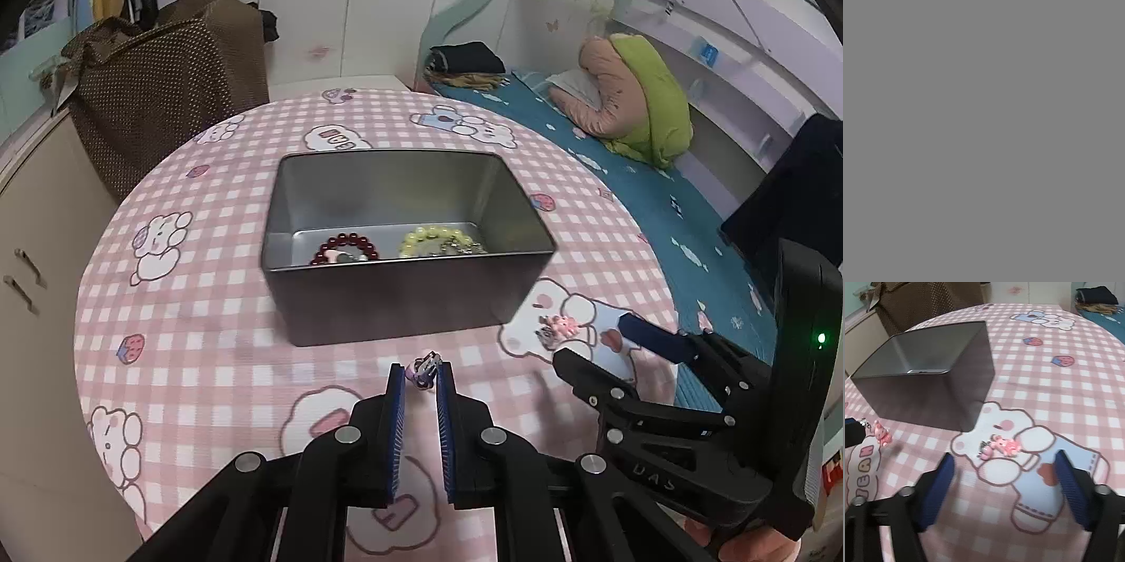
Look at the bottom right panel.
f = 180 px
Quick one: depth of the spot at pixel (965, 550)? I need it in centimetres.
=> 10.3 centimetres
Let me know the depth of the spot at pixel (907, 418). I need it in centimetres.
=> 18.3 centimetres
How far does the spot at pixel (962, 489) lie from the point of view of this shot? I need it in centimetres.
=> 13.5 centimetres
